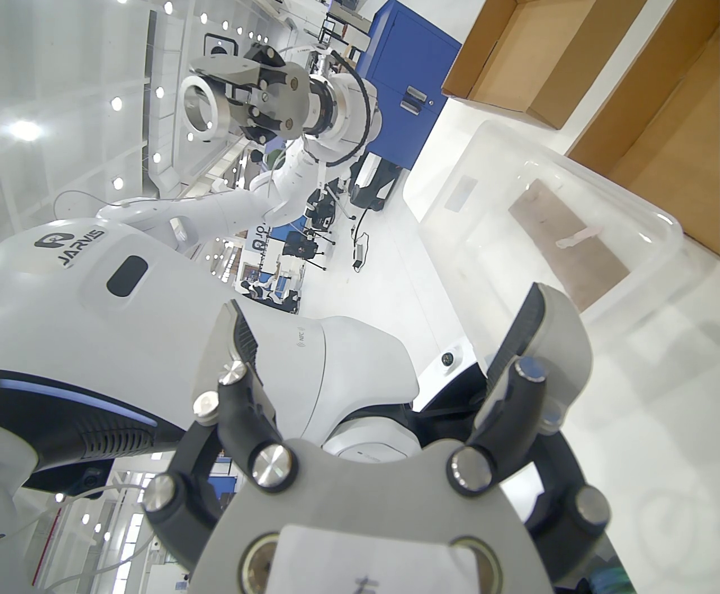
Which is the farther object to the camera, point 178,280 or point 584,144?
point 178,280

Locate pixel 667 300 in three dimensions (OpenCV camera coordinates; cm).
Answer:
(26.6, 1.4, 22.8)

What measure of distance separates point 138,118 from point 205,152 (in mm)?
1738

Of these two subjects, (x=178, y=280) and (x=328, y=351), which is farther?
(x=328, y=351)

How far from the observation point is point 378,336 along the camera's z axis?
1.673 feet

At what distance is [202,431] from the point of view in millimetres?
74

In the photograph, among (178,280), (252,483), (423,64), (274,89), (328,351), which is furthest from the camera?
(423,64)

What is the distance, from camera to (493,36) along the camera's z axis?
1.733 ft

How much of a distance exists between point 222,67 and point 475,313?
379 millimetres

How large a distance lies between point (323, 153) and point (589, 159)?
0.32m

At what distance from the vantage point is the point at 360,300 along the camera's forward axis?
8.771 feet

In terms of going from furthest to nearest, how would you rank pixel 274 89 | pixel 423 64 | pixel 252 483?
pixel 423 64 > pixel 274 89 > pixel 252 483

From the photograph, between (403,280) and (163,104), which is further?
(163,104)

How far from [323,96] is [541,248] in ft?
1.09

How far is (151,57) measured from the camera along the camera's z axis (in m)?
3.73

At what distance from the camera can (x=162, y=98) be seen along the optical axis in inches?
166.19

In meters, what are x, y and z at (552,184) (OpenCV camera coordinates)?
(0.247, -0.135, 0.359)

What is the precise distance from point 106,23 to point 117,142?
59.90 inches

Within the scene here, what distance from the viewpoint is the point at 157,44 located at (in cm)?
371.1

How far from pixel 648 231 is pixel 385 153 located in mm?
1386

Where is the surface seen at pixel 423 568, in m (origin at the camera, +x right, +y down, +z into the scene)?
(0.009, 0.049, 0.043)

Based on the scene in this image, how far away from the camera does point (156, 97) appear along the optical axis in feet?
13.36

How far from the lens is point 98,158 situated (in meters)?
3.49
